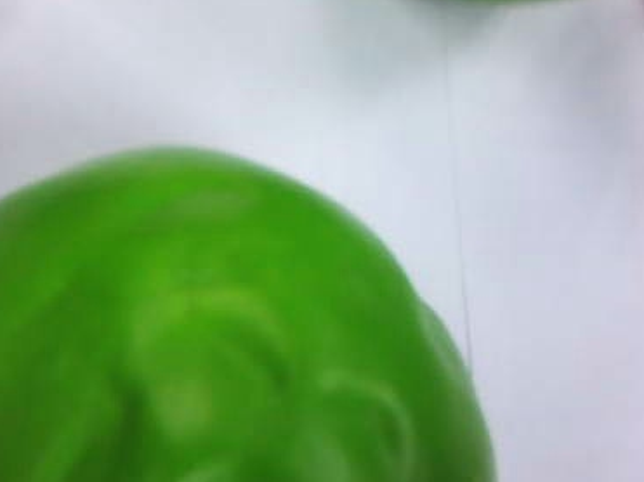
point <299, 123> z distance from camera (cm):
17.1
point <372, 106> vs point <356, 430> farther:
point <372, 106>
camera-to-point <40, 136> distance (cm):
14.8
point <254, 240> to point <356, 430> straight line (cm):
2.3
greater camera distance (point <565, 200>, point <254, 240>):
point <565, 200>
